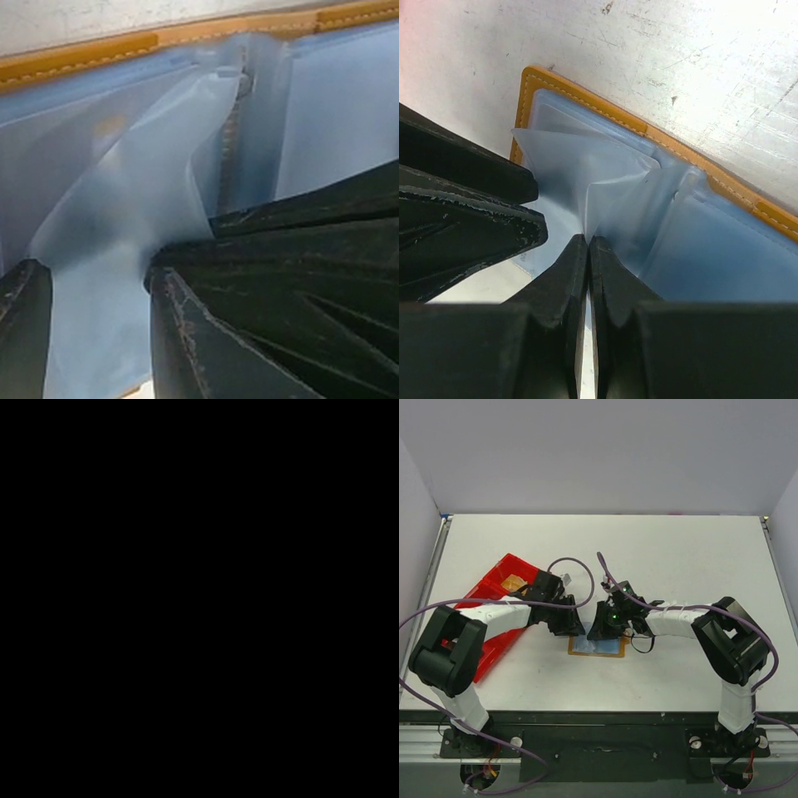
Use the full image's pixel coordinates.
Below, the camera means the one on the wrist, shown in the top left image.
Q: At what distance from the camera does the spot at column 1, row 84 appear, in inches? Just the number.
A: 5.2
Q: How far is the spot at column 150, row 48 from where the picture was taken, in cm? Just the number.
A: 15.2
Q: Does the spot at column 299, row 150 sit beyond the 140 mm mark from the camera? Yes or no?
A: yes
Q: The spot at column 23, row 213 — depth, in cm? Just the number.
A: 14.3
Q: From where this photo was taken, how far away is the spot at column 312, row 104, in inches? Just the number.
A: 7.0
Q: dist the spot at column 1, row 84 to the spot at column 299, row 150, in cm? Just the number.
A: 8.1
